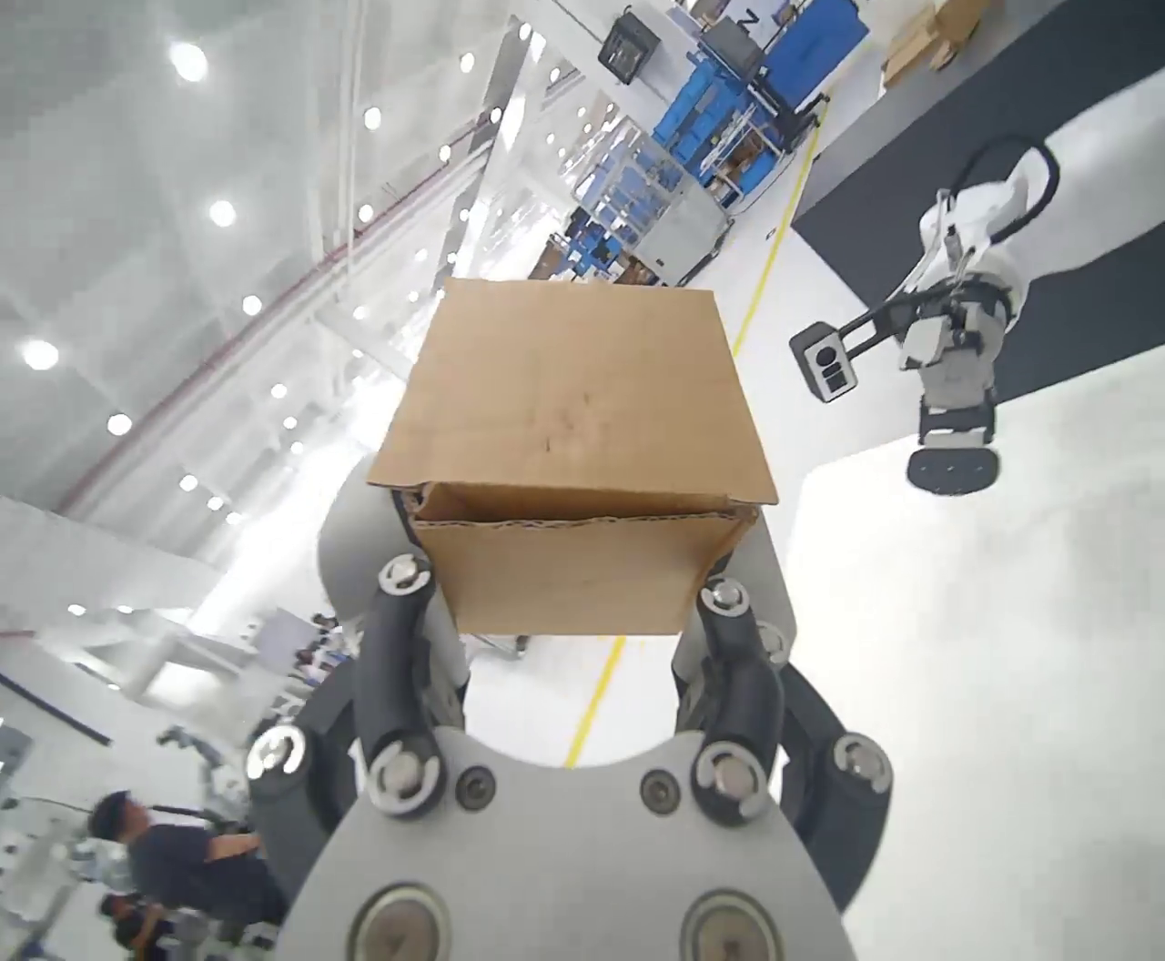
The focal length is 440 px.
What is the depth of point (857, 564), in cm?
60.7
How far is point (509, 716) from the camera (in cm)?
274.1
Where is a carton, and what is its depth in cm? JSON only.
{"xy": [573, 456], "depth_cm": 9.4}
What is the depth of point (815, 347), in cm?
36.9
